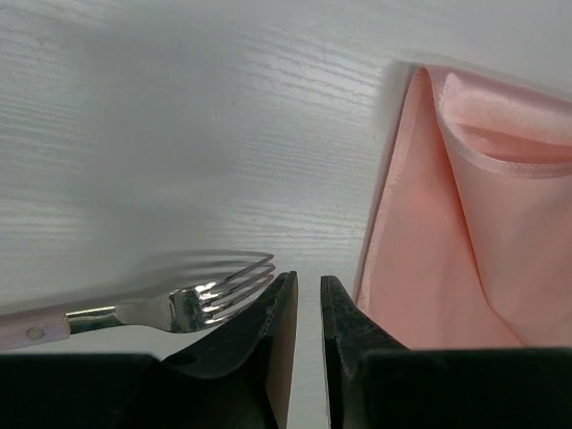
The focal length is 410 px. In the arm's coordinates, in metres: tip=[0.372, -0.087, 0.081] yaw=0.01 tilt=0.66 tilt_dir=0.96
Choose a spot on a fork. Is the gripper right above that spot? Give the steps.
Fork: pixel (192, 295)
Where the gripper would land: (257, 223)
Gap right in the picture ≈ -0.037 m
Gap up in the picture ≈ -0.030 m
Picture right, in the arm's axes = (cos(yaw), sin(yaw)) = (cos(0.01), sin(0.01)) = (1.000, 0.010)
Picture up, in the arm's axes = (-sin(yaw), cos(yaw)) = (-0.010, 1.000)
Move = gap right × picture right + gap up × picture up = -0.037 × (1.000, 0.010) + (-0.030) × (-0.010, 1.000) = (-0.037, -0.030) m
Target = tip + move = (0.372, -0.087) + (-0.037, -0.030) = (0.335, -0.117) m
Length of the move = √((-0.037)² + (-0.030)²) = 0.048 m
Lined up (within 0.02 m)? 0.048 ≥ 0.02, so no
